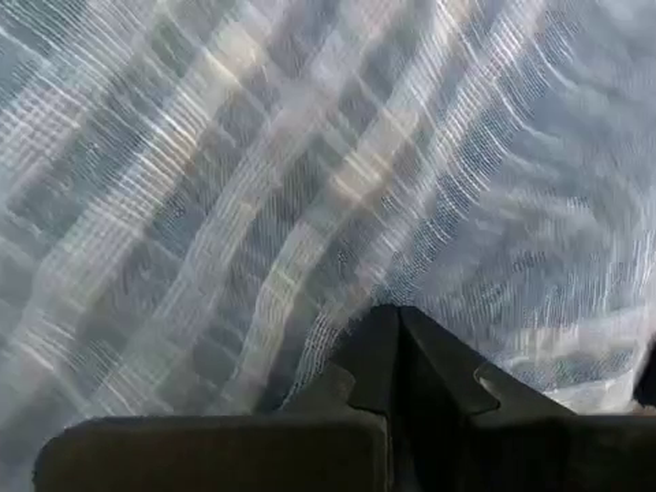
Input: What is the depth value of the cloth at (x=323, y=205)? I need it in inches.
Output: 3.9 in.
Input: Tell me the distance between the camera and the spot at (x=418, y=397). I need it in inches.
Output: 3.1 in.
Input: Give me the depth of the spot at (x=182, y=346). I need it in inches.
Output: 3.6 in.
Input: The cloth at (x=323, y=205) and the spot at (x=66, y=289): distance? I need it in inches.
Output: 2.1 in.
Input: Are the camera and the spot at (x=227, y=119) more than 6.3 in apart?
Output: No.
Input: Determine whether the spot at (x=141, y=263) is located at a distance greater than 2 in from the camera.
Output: Yes.
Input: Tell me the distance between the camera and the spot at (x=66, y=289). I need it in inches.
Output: 3.3 in.
